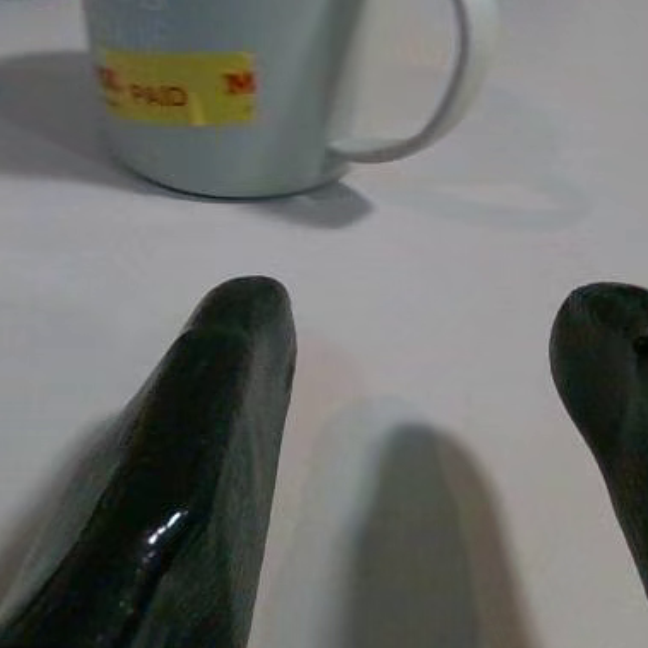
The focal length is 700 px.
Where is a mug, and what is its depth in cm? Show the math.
Position in the image: (233, 33)
Opposite edges: (86, 23), (496, 23)
Size in the image = 496 - 86 = 410 px
Physical size ≈ 9.2 cm
Depth = focal length · physical size / size in the image = 700 · 9.2 / 410 = 15.7 cm
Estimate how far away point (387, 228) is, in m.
0.173
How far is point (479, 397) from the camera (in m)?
0.131
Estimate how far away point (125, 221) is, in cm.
15.7
